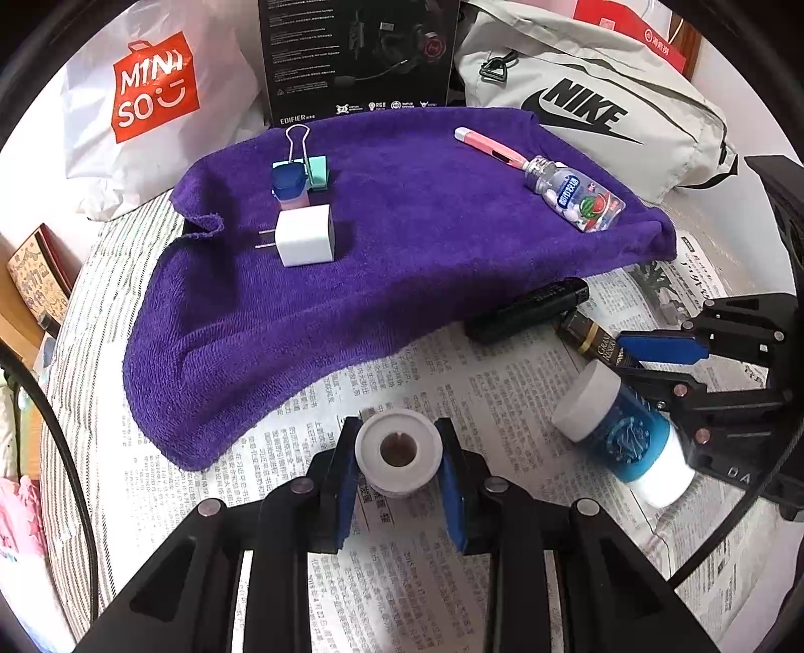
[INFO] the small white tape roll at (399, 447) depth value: 4.0 in
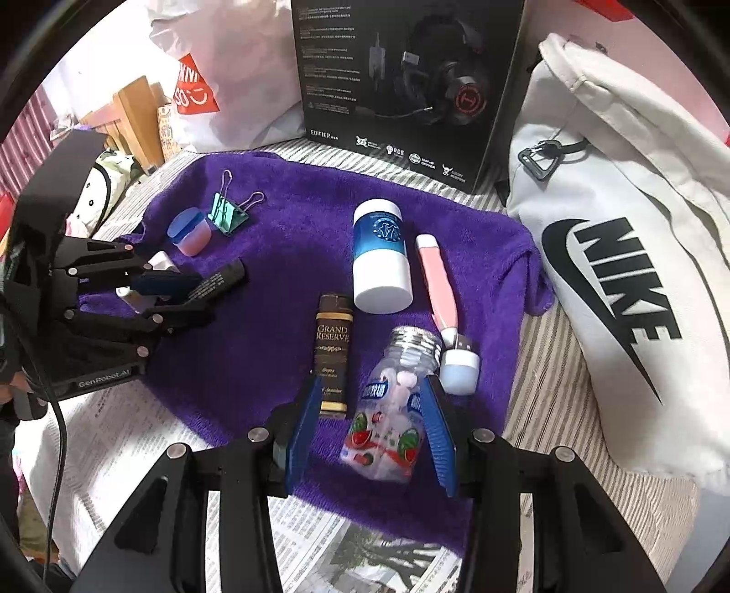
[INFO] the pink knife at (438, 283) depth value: 7.2 in
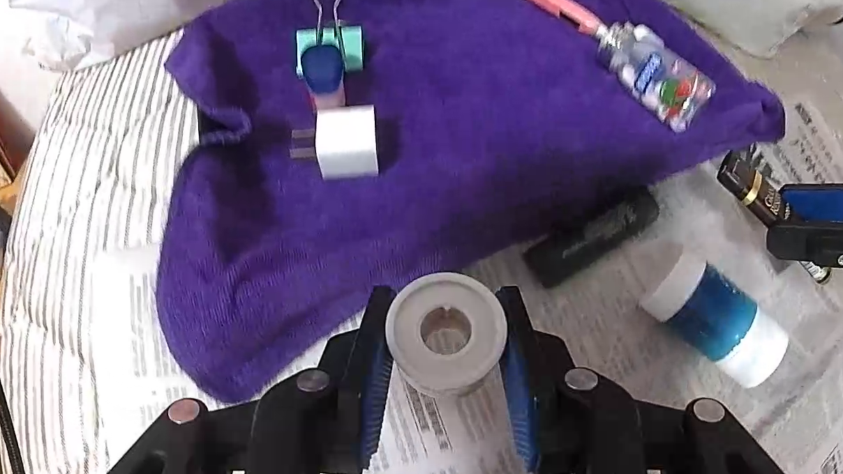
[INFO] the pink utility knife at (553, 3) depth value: 11.9 in
